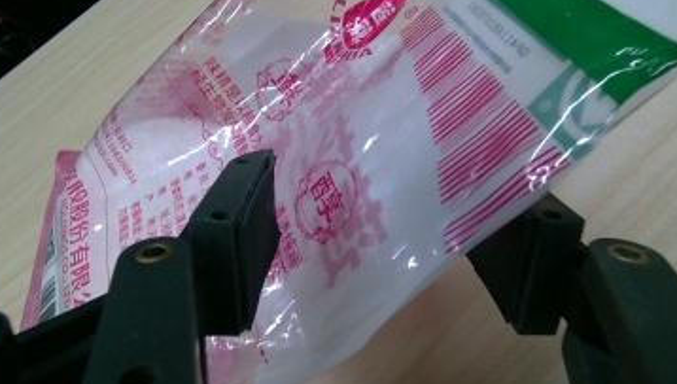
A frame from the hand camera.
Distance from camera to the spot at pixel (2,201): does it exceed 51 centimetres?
No
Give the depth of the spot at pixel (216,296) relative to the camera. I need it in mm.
Roughly 78 millimetres.
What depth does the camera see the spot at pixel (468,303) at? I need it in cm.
12.0 centimetres, roughly.
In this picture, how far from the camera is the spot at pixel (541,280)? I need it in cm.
Its depth is about 7.4 centimetres.
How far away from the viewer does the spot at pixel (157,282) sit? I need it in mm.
The camera is 64 millimetres from the spot at pixel (157,282).
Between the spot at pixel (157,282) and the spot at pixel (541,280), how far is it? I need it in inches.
That's roughly 2.6 inches.
